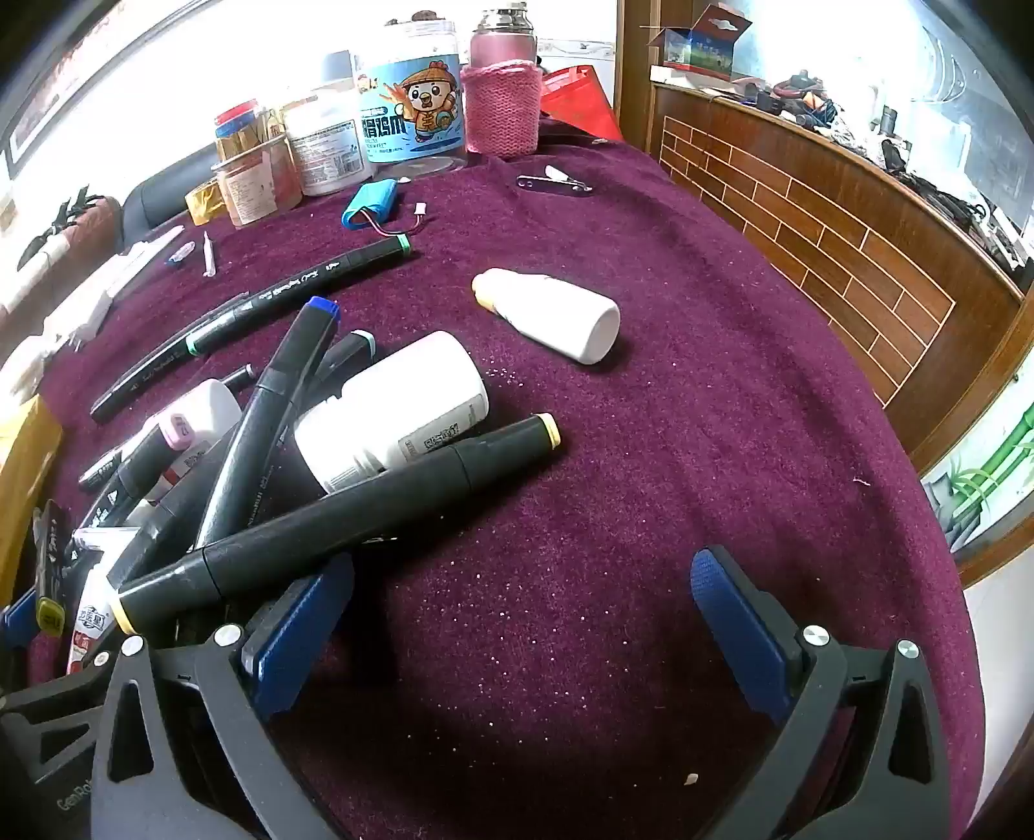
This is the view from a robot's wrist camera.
<question>From this photo, how wide is the small white bottle? No need to be exact.</question>
<answer>0.03 m</answer>
<question>how far away is the white jar at (401, 407) from the blue-capped marker at (271, 413)
No need to be exact.</question>
<answer>0.04 m</answer>
<question>Pick the nearer of the blue battery pack and the white jar.</question>
<answer>the white jar</answer>
<question>Which is closest to the camera between the pink-sleeved flask and the blue-capped marker?</question>
<answer>the blue-capped marker</answer>
